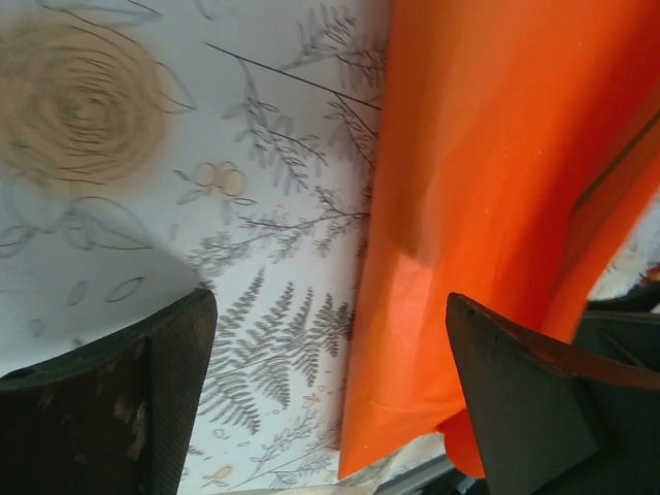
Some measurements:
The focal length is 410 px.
| Euclidean the point at [164, 273]–the orange paper at pixel [495, 155] (metres) | 0.135 |
| camera proximity the point at [81, 431] vs the orange paper at pixel [495, 155] | point at [81, 431] |
| camera proximity the point at [628, 418] vs the point at [237, 449] | point at [628, 418] |
| range to the point at [482, 306] (metres) | 0.124 |
| nearer the camera, the point at [557, 383] or the point at [164, 273] | point at [557, 383] |
| the point at [538, 246] observed depth (metres) | 0.216 |
